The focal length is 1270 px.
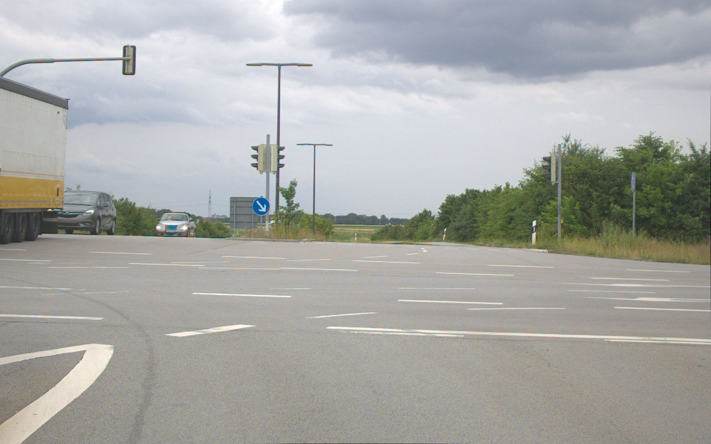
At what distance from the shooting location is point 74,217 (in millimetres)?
44523

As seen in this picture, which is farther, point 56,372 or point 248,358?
point 248,358

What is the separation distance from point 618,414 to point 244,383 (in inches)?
115

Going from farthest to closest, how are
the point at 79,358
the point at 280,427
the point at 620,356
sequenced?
1. the point at 620,356
2. the point at 79,358
3. the point at 280,427

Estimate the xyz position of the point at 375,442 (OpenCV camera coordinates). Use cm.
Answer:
(14, 139, 790)

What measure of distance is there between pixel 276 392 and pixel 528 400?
6.38 ft

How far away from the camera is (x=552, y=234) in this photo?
48543mm

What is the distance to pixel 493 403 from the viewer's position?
952 cm

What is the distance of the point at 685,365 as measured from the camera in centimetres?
1185

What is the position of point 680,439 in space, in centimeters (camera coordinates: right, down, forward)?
(213, 143, 824)

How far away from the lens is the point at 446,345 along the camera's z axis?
1303 centimetres

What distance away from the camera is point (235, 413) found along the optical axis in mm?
8779

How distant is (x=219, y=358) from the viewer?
11524mm

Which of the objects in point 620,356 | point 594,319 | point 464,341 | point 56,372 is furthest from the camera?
point 594,319

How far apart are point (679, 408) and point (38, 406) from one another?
184 inches

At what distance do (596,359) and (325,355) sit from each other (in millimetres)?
2598

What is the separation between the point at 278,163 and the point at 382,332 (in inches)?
1190

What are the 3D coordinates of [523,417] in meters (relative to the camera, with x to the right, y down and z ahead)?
(1.21, 1.40, 8.95)

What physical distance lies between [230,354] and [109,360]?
47.9 inches

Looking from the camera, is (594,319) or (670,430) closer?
(670,430)

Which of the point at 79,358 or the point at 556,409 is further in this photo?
the point at 79,358

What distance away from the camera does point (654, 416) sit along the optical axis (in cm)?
912

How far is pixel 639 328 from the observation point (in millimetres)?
15155
